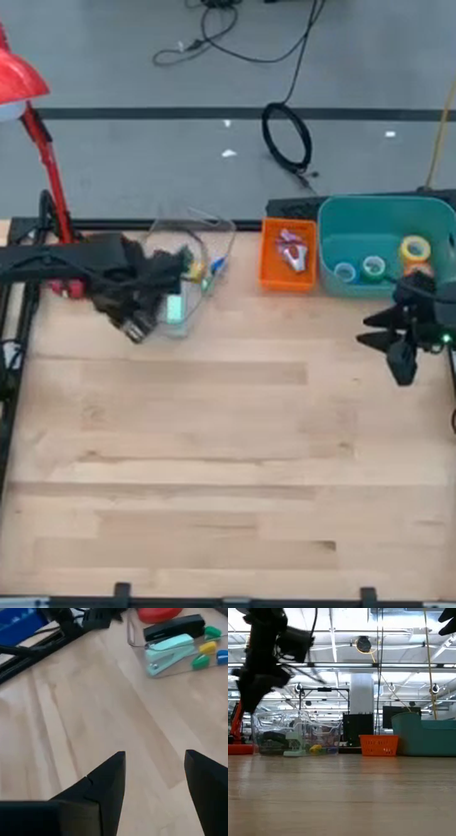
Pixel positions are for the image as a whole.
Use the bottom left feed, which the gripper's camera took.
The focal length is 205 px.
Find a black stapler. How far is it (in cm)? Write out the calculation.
Location: (175, 626)
Opposite edges: (144, 631), (204, 625)
Size in pixels = sqrt((204 - 144)**2 + (631 - 625)**2) = 60 px
True size ~ 14.1 cm
Distance = focal length * true size / size in pixels = 205 * 14.1 / 60 = 48.2 cm
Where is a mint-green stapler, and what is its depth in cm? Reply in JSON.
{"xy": [169, 649], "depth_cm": 45.3}
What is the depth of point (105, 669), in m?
0.553
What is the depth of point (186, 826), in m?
0.319
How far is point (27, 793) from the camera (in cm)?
43.2
